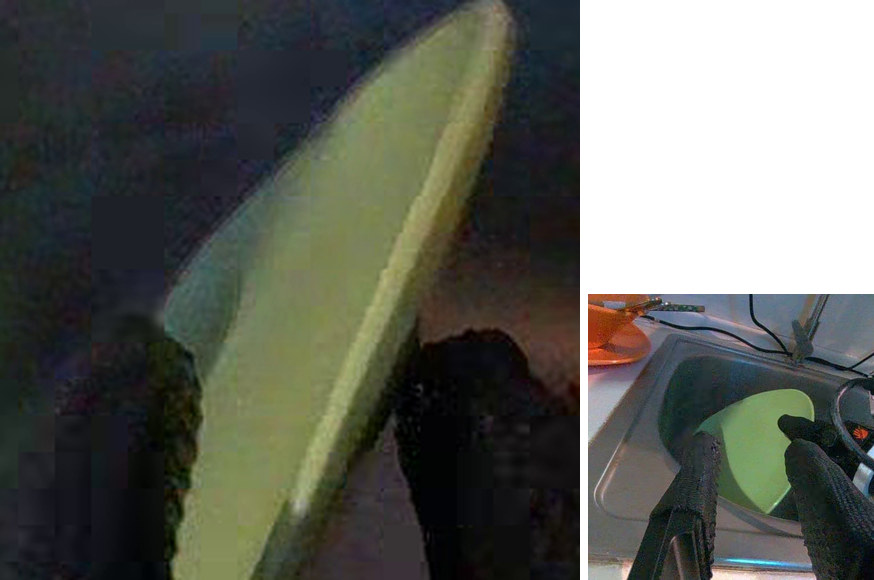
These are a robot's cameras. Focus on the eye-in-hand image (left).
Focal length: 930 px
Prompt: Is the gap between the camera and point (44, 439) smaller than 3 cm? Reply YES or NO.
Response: NO

